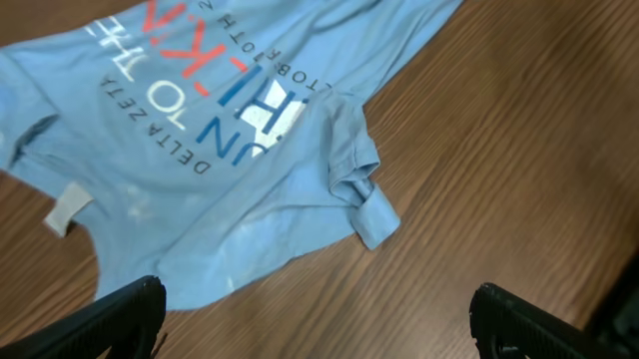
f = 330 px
How big is the gap between the gripper tips and the cloth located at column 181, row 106, in inches? Digits only.
=> 11.7
